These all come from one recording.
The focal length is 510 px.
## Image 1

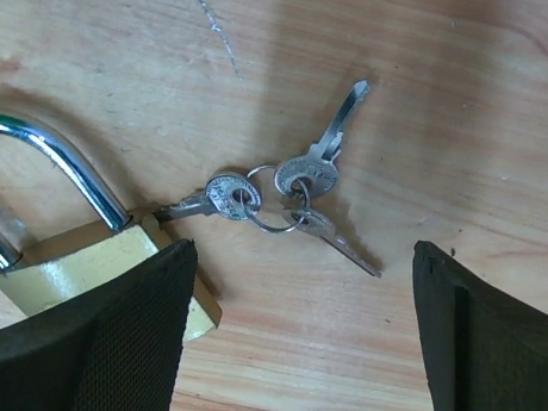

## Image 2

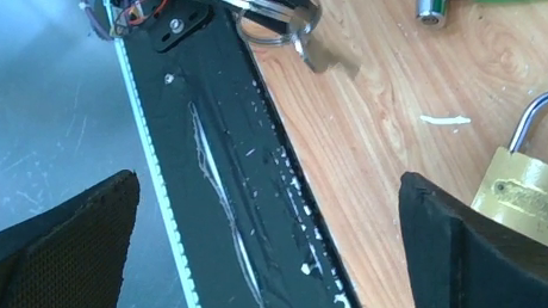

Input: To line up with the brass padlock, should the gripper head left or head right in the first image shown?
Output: left
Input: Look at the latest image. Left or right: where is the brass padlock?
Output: right
